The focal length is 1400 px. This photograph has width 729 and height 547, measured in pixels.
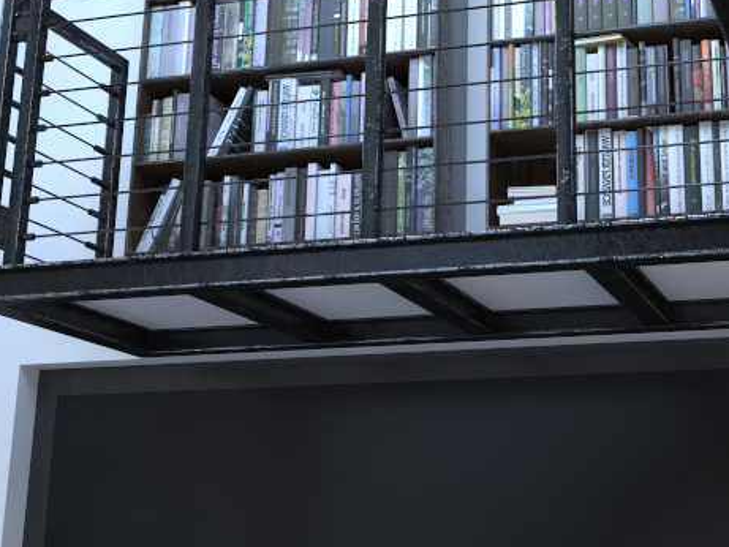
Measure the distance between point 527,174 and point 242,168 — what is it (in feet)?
3.02

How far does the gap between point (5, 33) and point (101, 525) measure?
168cm

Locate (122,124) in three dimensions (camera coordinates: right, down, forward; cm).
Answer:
(-77, -48, 458)

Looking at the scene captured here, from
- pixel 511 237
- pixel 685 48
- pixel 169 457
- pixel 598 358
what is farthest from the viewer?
pixel 169 457

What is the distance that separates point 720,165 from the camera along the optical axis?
388 centimetres

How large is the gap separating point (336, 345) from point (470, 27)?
3.68 feet

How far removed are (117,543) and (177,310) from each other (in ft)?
2.98

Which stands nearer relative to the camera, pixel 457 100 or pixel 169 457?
pixel 457 100

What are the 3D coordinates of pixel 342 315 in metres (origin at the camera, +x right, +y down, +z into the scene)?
(-0.07, 0.13, 4.35)

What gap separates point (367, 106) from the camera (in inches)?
140

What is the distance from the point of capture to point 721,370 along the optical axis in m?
4.12

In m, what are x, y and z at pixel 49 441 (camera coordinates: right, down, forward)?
(-1.06, 0.56, 4.93)

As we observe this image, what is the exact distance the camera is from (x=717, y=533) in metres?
4.03

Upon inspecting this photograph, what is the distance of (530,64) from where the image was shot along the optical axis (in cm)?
413

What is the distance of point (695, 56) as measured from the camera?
156 inches

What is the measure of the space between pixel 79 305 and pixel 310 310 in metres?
0.68

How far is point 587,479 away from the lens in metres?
4.21

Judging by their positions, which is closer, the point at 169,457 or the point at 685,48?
the point at 685,48

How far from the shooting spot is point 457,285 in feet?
12.8

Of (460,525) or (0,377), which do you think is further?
(0,377)

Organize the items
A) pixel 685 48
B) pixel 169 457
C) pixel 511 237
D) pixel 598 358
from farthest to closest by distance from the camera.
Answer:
pixel 169 457 → pixel 598 358 → pixel 685 48 → pixel 511 237

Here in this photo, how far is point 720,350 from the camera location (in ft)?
13.6

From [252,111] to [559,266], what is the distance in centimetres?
157
